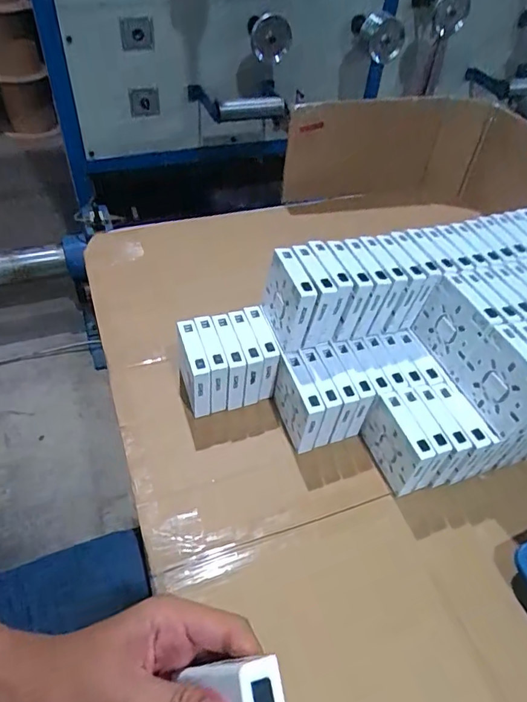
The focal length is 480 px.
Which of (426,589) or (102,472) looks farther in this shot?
(102,472)

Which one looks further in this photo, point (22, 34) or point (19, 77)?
point (19, 77)

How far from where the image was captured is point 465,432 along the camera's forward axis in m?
0.51

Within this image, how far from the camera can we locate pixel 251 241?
935mm

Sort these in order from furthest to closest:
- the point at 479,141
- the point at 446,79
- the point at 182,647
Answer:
the point at 446,79 → the point at 479,141 → the point at 182,647

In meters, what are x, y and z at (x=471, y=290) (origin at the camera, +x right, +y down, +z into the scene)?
(0.232, -0.068, 0.535)

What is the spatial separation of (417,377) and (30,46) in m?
2.38

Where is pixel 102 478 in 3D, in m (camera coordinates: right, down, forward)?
(-0.446, 0.354, 1.328)

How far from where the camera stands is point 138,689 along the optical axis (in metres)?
0.24

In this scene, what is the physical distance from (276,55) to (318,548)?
1.33 metres

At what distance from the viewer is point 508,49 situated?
1.64 meters

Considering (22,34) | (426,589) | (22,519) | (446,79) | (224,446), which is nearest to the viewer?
(426,589)

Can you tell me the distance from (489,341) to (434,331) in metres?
0.08

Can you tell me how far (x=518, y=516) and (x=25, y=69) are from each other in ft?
8.91

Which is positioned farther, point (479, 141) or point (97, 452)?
point (97, 452)

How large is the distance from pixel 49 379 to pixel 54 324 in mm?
221

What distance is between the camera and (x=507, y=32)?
1.60 meters

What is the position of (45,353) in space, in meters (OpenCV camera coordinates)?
(-0.716, 0.007, 1.571)

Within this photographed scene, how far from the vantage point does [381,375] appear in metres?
0.55

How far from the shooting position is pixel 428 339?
0.58m

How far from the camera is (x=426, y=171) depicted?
1001 mm

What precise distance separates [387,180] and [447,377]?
602 millimetres

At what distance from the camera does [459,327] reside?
0.53 m
